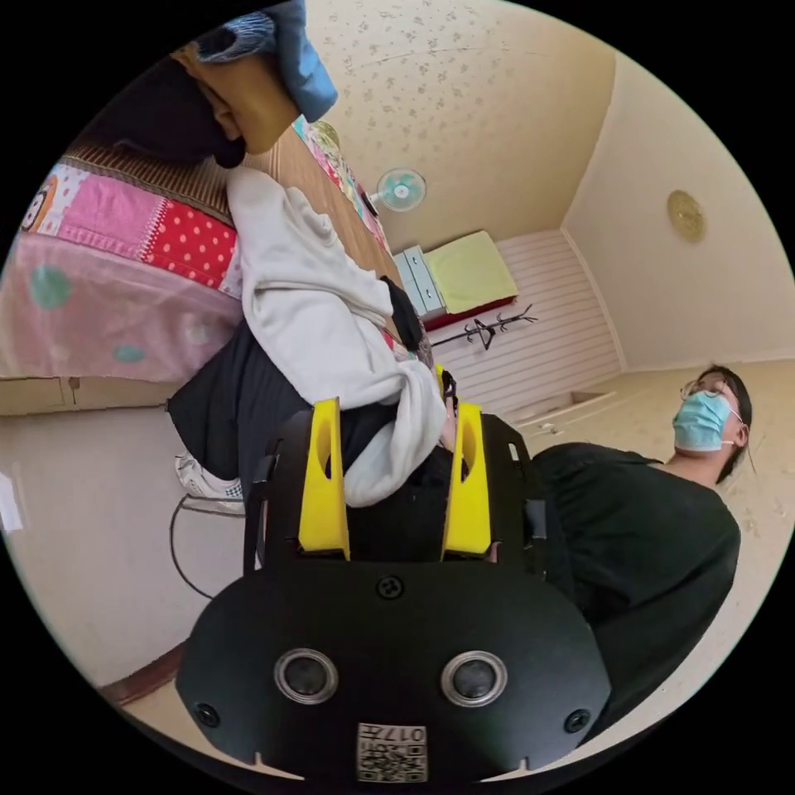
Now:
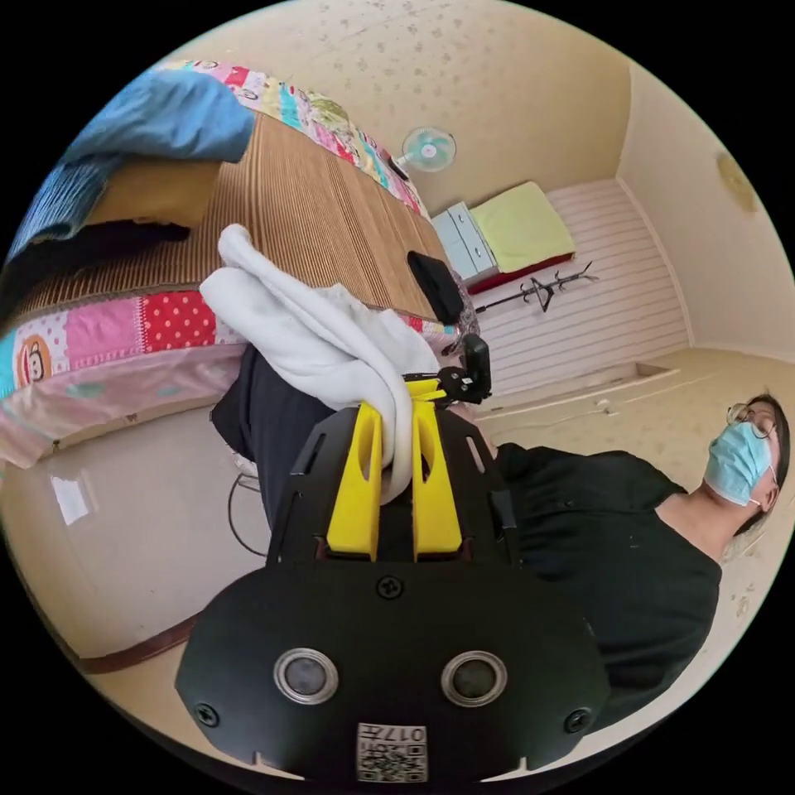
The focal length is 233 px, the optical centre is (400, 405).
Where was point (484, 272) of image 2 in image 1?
[432, 312]
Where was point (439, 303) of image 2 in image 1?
[405, 327]
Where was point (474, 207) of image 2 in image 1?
[429, 251]
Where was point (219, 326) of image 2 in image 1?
[231, 270]
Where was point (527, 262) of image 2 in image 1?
[472, 304]
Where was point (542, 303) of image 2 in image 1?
[484, 342]
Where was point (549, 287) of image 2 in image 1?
[491, 328]
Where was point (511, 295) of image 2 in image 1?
[455, 335]
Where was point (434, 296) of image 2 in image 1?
[401, 320]
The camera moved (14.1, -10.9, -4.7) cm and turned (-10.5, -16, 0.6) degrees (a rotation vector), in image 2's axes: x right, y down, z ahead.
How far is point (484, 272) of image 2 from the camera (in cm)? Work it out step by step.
Match in image 1: (432, 312)
Lens distortion: too large to triangulate
Estimated depth: about 247.2 cm
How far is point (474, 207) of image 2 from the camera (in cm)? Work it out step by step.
Match in image 1: (429, 251)
Lens distortion: too large to triangulate
Estimated depth: about 237.0 cm
